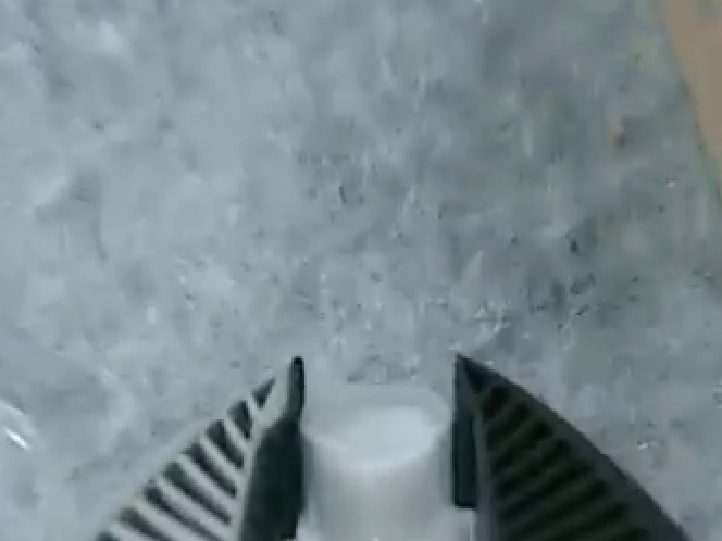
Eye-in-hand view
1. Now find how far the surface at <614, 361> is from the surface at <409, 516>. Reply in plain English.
Straight line: 10.0 centimetres.
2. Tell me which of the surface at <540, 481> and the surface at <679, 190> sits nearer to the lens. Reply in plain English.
The surface at <540, 481> sits closer.
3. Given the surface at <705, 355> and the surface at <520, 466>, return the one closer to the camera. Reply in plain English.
The surface at <520, 466> is nearer the lens.
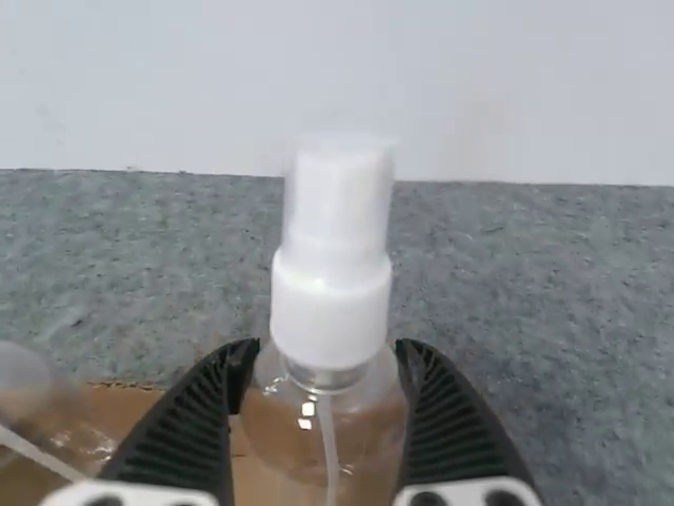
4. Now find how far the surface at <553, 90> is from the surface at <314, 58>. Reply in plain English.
Straight line: 15.7 centimetres.
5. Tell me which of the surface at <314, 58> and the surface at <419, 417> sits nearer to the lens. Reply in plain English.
The surface at <419, 417> sits closer.
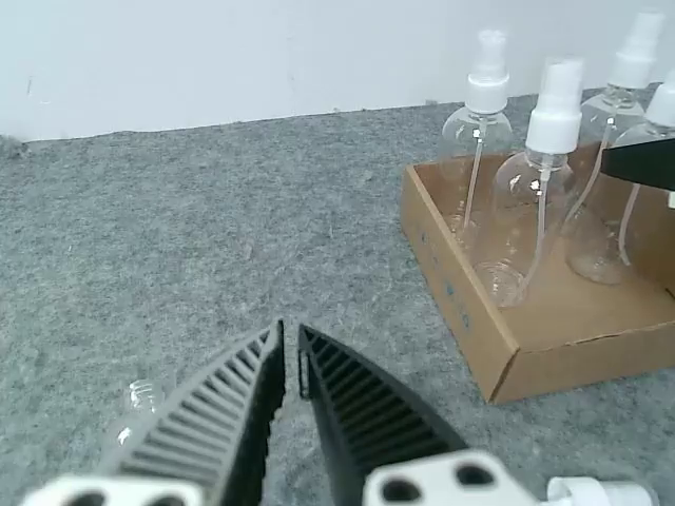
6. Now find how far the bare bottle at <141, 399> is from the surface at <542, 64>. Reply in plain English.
Straight line: 47.2 centimetres.
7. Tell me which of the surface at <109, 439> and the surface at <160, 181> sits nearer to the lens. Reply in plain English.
The surface at <109, 439> sits closer.
